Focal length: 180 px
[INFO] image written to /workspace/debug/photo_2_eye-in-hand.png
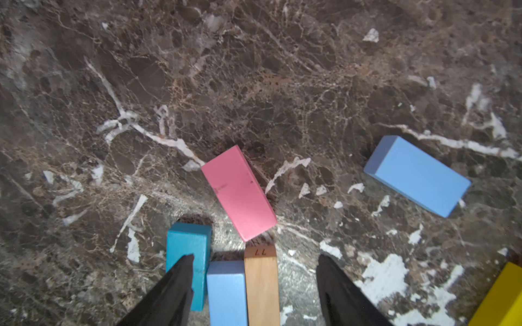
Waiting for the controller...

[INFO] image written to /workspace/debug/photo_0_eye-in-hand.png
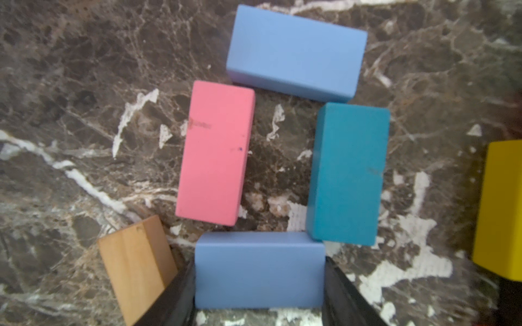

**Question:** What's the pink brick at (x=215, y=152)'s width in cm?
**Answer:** 3.0 centimetres.

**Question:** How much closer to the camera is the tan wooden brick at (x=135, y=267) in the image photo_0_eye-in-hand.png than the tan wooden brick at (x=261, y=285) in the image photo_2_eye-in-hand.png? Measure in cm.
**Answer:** 4.9 centimetres.

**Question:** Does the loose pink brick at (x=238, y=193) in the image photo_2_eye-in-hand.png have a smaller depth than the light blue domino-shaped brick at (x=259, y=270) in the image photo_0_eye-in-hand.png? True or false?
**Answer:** False.

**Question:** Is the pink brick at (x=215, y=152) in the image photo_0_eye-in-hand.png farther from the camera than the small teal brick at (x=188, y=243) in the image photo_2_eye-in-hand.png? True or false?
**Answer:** False.

